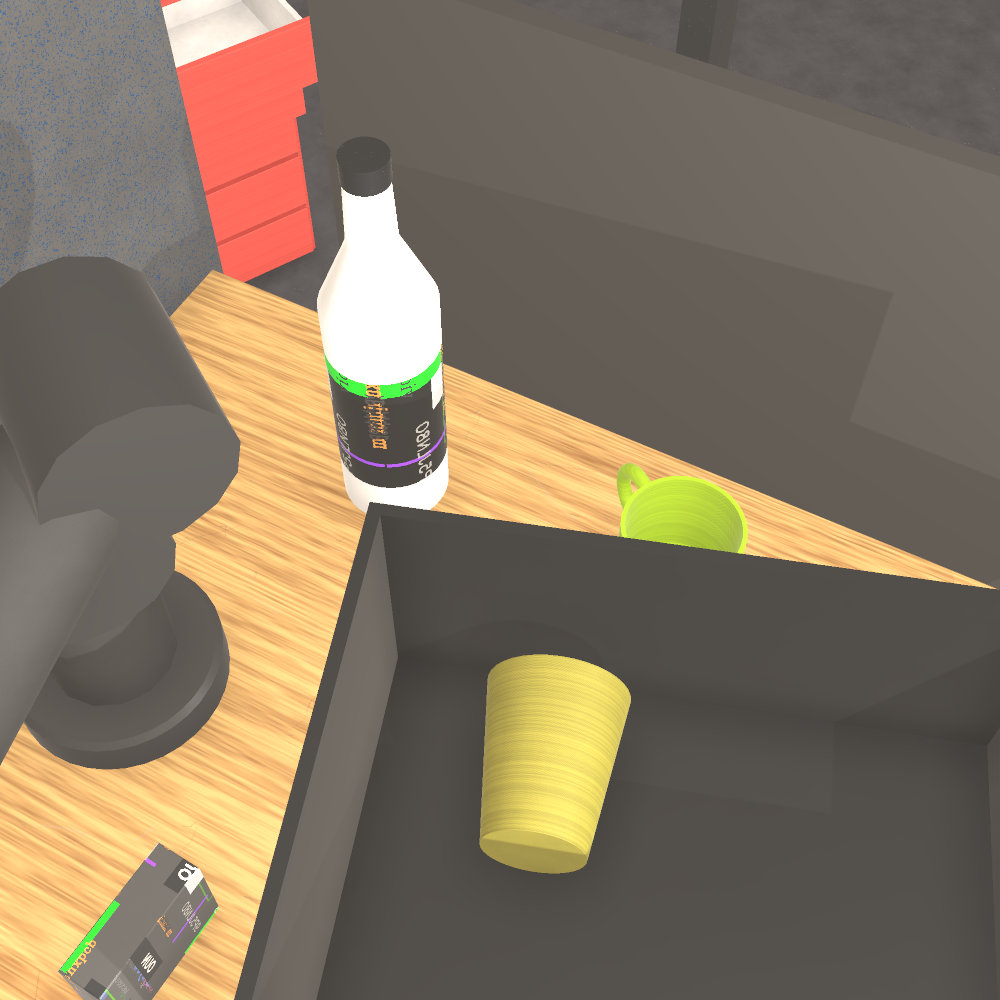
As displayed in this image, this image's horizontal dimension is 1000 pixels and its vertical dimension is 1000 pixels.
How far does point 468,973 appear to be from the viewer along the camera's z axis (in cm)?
78.4

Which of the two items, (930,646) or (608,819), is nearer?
(930,646)

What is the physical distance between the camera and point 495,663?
887 millimetres

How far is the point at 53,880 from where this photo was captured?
818mm

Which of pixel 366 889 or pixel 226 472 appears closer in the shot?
pixel 226 472

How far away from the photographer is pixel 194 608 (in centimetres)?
88.7

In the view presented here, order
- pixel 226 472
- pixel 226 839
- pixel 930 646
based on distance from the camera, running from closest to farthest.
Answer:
pixel 226 472
pixel 930 646
pixel 226 839

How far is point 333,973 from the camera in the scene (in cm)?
78.4

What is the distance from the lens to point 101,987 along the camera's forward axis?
716mm

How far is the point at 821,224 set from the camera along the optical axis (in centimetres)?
103.7

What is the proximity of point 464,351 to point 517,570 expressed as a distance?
621 millimetres

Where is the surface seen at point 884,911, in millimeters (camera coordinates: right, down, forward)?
(228, 244, 805)

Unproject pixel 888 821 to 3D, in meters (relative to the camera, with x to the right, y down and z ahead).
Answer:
(0.240, 0.198, 0.837)

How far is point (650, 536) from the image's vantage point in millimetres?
944

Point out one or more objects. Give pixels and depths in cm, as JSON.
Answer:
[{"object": "bottle", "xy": [383, 345], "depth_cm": 81.7}]

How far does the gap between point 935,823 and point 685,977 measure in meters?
0.186

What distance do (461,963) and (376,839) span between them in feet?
0.301

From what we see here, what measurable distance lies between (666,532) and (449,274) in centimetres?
45.7
